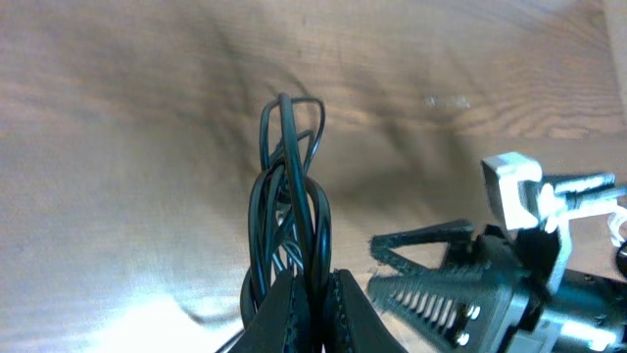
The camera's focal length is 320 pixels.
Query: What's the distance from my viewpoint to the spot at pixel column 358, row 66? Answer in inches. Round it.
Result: 15 inches
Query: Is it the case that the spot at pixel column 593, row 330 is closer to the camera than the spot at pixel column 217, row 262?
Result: yes
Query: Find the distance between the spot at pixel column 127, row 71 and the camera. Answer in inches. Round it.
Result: 11 inches
